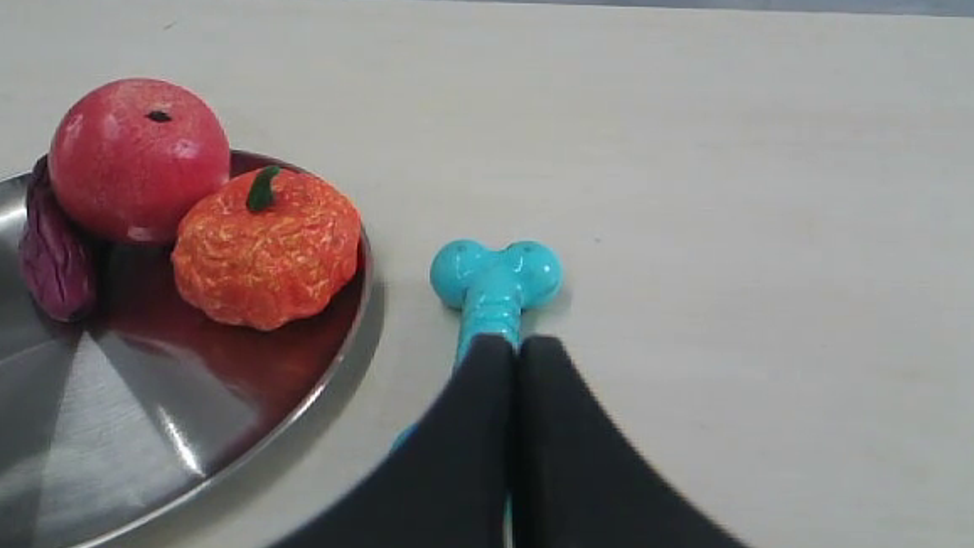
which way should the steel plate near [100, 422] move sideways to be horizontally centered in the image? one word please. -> Right
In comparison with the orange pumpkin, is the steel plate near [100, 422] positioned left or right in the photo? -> Left
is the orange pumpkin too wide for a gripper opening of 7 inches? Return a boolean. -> False
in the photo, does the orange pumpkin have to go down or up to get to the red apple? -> Up
